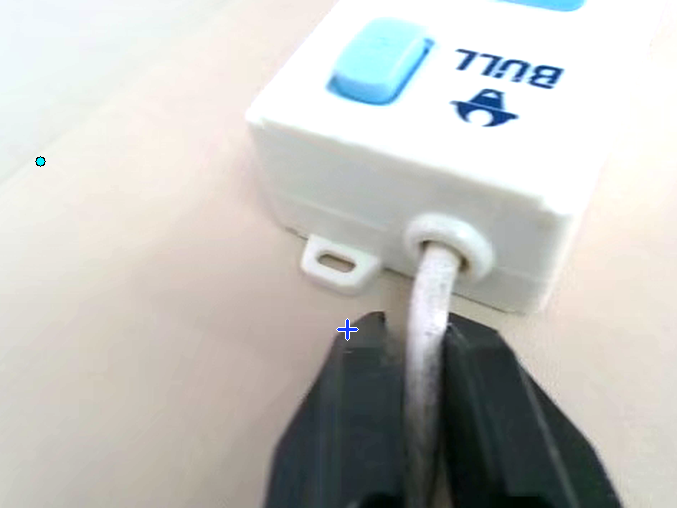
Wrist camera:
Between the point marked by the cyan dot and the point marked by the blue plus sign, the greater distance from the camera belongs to the point marked by the cyan dot.
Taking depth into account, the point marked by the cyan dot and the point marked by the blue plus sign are 9.8 cm apart.
